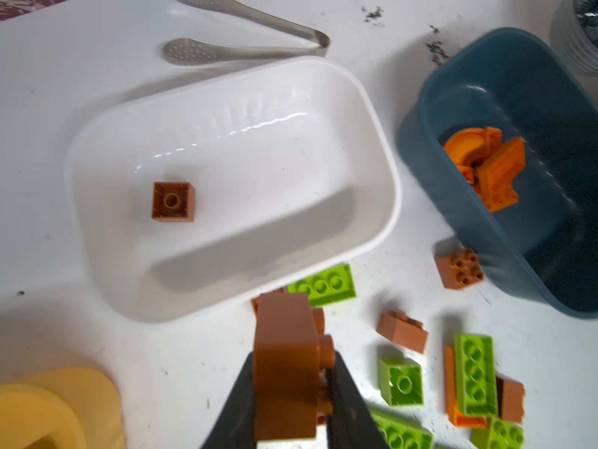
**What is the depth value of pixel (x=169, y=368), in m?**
about 0.23 meters

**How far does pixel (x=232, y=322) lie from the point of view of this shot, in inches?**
about 9 inches

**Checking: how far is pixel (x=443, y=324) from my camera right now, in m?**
about 0.27 meters

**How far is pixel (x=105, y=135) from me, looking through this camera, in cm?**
about 19 centimeters

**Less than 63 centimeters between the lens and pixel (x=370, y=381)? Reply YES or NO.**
YES

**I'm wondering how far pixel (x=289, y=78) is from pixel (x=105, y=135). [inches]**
about 6 inches

